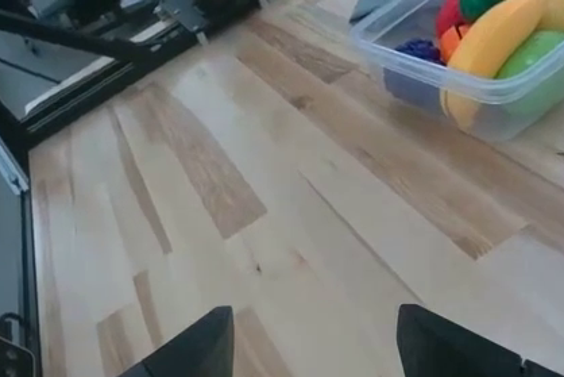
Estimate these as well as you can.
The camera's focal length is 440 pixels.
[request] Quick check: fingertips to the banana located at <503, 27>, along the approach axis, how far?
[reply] Looks like 24.2 centimeters.
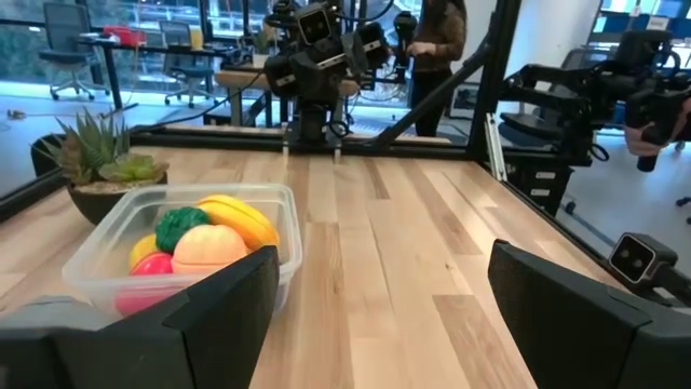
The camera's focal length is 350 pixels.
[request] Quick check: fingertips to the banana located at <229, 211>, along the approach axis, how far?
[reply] Looks like 21.3 centimeters.
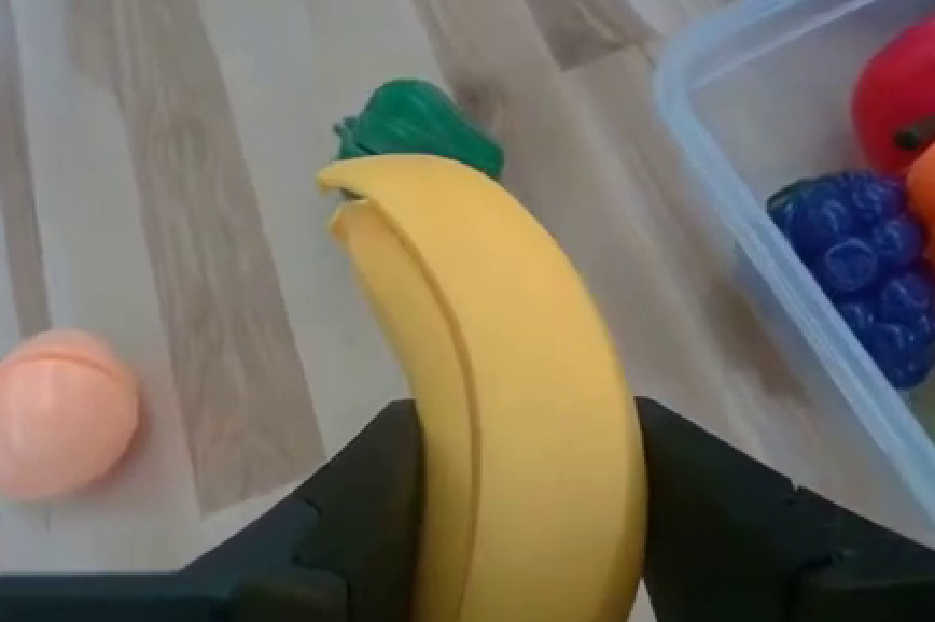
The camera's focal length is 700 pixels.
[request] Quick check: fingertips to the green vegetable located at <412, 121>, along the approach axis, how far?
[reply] Looks like 14.0 centimeters.
